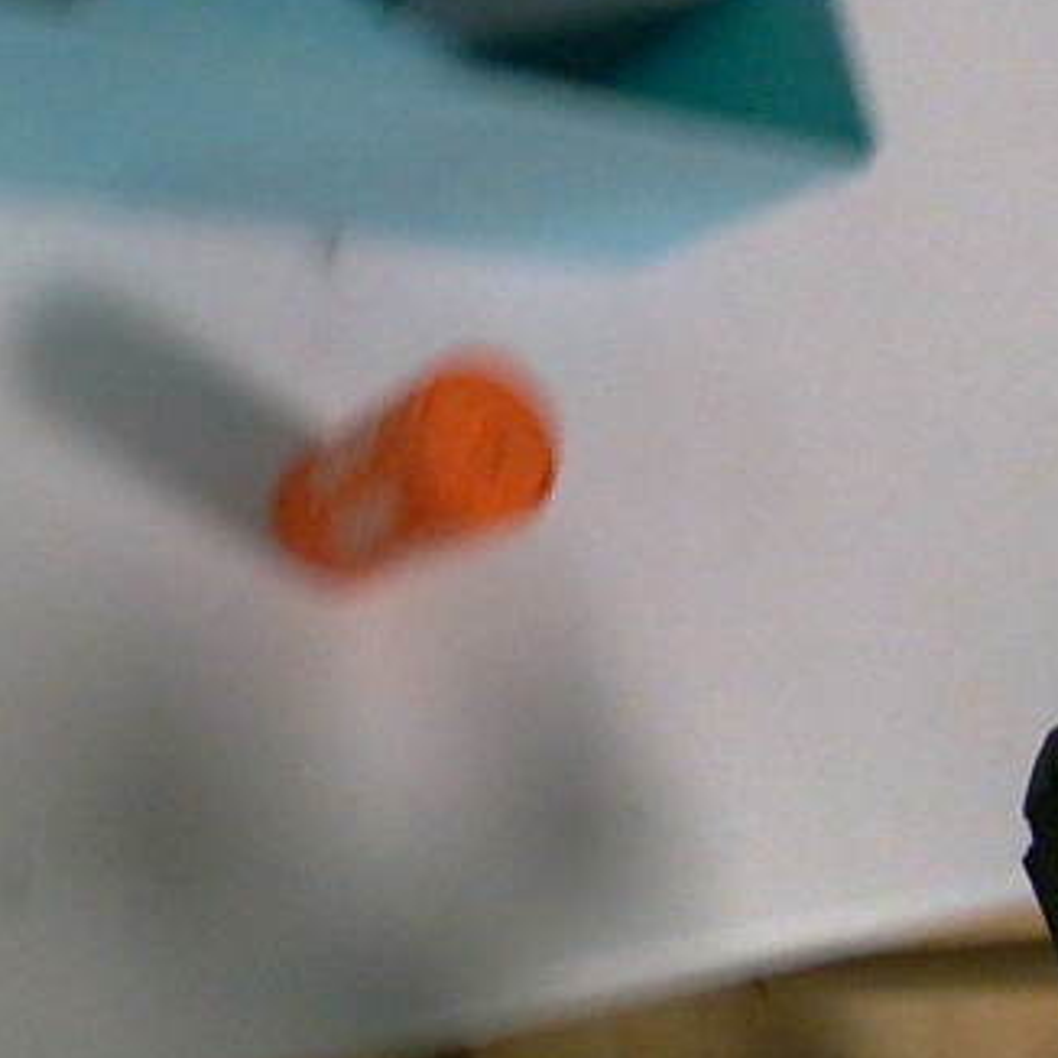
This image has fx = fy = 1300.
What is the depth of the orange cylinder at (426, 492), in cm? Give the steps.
Physical size ≈ 3.9 cm
Endpoints: (373, 412), (459, 541)
Apparent size = √((459 − 373)² + (541 − 412)²) = 155 px
Distance from the camera = focal length × physical size / apparent size = 1300 × 3.9 / 155 = 32.7 cm
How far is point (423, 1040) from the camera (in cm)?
36.2
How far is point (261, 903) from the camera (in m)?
0.349
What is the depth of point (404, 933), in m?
0.367
